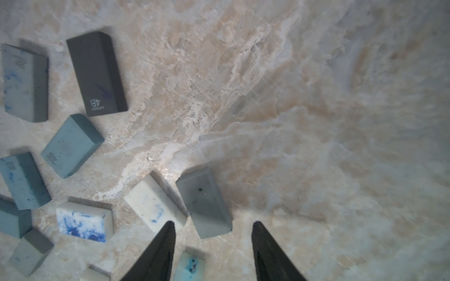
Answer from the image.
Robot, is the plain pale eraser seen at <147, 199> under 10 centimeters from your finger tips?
Yep.
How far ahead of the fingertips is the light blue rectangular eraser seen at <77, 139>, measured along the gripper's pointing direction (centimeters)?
About 3.5 centimeters.
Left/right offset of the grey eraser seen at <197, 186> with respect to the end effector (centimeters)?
1.2 centimeters to the left.
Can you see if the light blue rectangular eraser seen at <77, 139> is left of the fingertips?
Yep.
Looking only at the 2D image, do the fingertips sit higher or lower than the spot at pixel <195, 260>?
Higher.
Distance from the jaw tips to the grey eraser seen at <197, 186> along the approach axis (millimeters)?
About 19 millimeters.
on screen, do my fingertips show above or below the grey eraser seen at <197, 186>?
Below.
